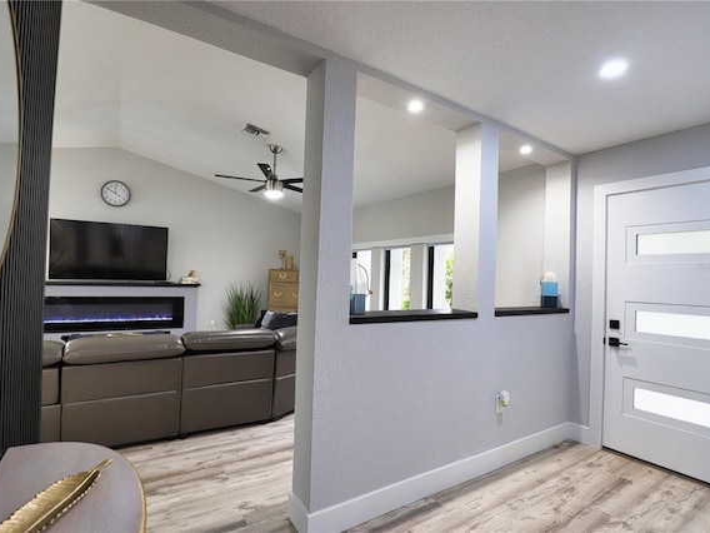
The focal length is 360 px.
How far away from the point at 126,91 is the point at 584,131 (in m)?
4.35

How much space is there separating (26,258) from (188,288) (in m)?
5.37

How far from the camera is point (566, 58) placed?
1.88 m

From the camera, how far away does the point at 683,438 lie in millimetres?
2587

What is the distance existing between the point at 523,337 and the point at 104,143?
640 cm

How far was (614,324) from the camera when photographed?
2.94 metres

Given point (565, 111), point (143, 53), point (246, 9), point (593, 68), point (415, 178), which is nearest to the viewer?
point (246, 9)

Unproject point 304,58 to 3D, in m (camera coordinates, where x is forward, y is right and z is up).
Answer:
(1.81, -0.26, 1.04)

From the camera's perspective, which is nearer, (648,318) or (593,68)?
(593,68)

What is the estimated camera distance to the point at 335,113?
6.01 ft

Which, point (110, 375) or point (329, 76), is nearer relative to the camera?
point (329, 76)

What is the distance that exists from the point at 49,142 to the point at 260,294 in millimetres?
5943

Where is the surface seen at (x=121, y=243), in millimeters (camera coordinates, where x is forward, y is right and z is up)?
(5731, -3769, 372)

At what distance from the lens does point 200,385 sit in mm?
2867

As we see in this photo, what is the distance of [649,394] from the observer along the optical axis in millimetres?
2761

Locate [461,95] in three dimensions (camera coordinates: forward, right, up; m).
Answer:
(2.26, 0.65, 1.05)

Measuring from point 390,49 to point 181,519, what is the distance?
2.63 metres

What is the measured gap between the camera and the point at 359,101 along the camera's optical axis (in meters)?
2.95

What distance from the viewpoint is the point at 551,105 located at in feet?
7.77

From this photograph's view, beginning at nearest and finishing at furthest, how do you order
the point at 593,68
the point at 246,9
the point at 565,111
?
the point at 246,9, the point at 593,68, the point at 565,111

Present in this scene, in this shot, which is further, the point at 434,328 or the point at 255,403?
the point at 255,403

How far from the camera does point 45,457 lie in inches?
36.5

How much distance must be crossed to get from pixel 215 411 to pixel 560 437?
284cm
